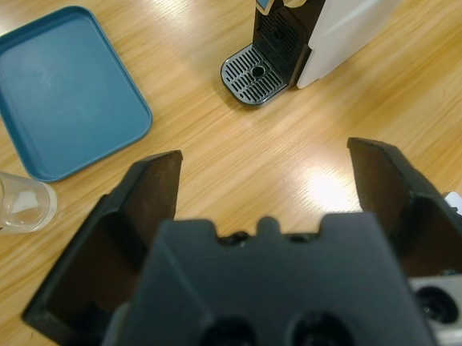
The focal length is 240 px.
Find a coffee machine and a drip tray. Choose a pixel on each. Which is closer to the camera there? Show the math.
Coffee machine: pixel (321, 10), depth ≈ 22.0 cm
Drip tray: pixel (249, 75), depth ≈ 34.8 cm
Depths: 22.0 < 34.8
Closer: coffee machine
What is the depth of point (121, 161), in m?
0.322
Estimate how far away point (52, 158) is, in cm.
31.0
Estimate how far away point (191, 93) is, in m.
0.354
